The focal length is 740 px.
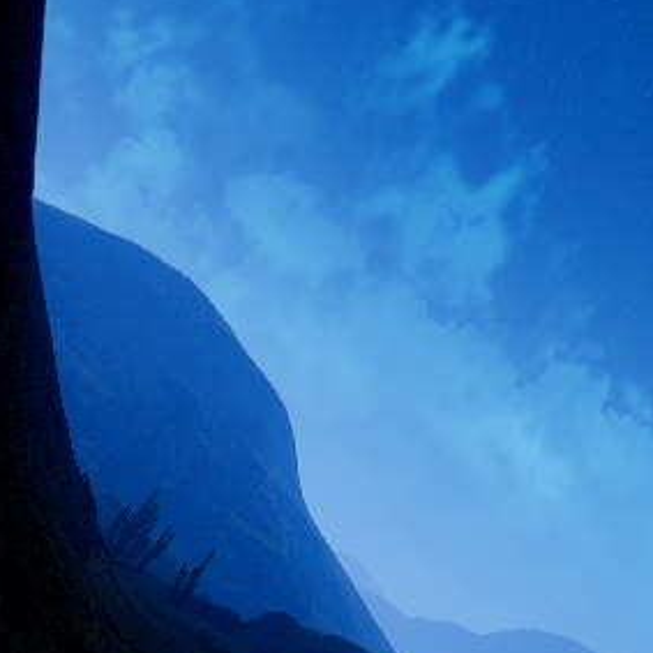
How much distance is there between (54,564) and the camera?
988 centimetres

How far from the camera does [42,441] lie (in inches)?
776

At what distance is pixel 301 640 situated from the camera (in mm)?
58115

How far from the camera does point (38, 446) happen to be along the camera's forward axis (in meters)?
18.5

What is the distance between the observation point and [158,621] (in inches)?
1160

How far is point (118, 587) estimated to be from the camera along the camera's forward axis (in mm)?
26375

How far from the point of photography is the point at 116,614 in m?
19.8

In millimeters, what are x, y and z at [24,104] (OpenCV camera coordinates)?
(-3744, -2782, 8985)

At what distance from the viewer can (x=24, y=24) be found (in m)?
9.16

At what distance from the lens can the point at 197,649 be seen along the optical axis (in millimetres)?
30588
